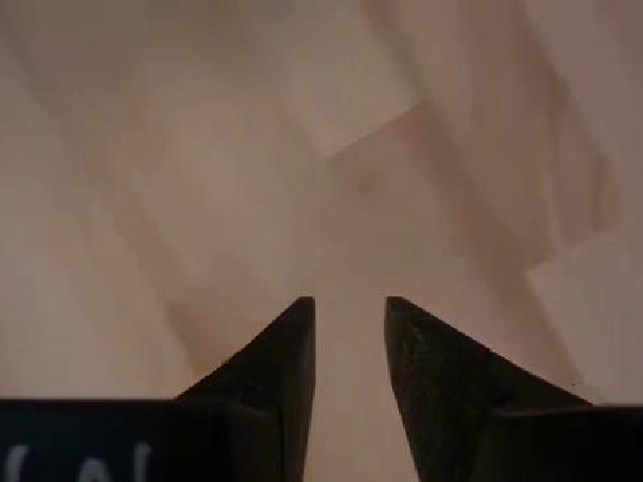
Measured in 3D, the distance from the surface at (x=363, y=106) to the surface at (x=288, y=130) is 1.2 in.
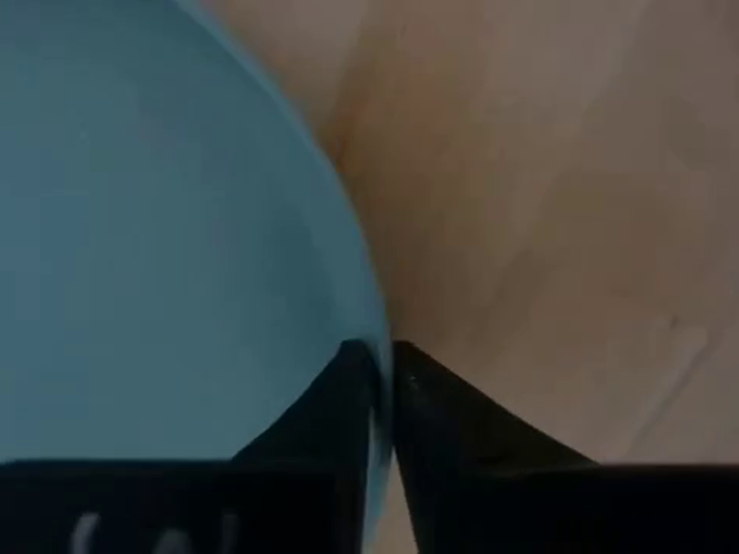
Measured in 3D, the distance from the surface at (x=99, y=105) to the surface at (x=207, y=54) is 0.9 in.
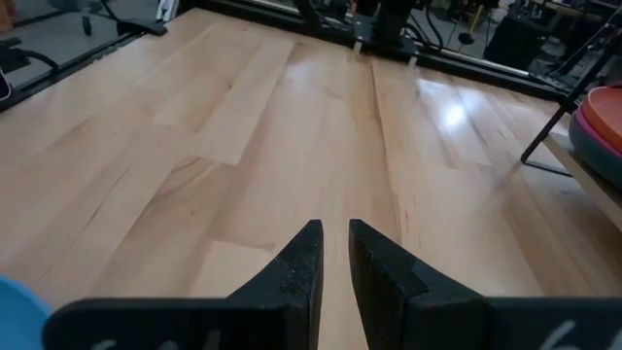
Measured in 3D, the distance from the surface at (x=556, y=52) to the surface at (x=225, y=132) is 170.9 in.
